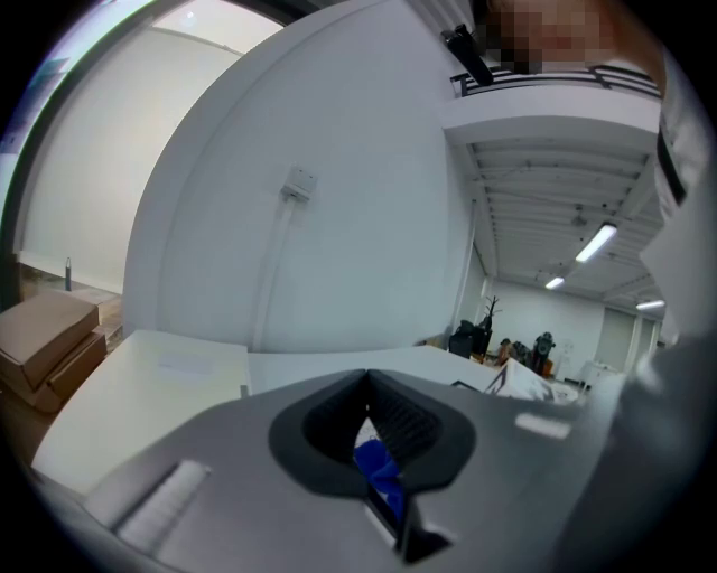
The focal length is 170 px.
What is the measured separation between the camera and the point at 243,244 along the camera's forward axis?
0.371m

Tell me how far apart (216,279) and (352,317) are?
1.597 feet

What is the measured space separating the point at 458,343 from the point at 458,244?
1125 millimetres

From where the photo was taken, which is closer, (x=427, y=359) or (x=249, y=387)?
(x=249, y=387)

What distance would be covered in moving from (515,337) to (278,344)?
17.910 feet

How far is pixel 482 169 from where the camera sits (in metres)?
1.477

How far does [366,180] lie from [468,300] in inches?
140.19

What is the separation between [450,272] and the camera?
150.3cm

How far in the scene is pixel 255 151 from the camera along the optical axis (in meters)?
0.328

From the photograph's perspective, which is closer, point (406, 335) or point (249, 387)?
point (249, 387)

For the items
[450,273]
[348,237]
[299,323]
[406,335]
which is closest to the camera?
[299,323]

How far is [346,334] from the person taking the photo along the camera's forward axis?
671 mm

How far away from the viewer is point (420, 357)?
2.379ft

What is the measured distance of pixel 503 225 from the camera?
231.8cm

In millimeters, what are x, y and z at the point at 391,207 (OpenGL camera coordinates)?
(138, 365, -732)

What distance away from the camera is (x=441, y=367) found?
2.075ft

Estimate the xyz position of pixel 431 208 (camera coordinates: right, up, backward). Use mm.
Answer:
(464, 516, -1012)
